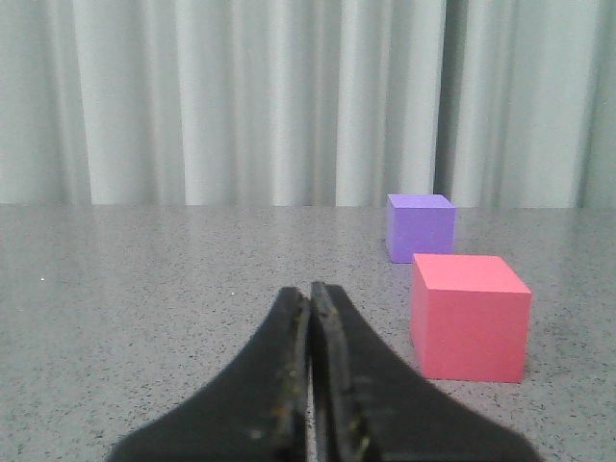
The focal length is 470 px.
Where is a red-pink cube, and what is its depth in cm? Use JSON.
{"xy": [469, 298], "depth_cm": 28.0}
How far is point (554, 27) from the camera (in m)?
0.67
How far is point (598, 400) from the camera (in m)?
0.28
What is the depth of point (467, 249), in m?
0.53
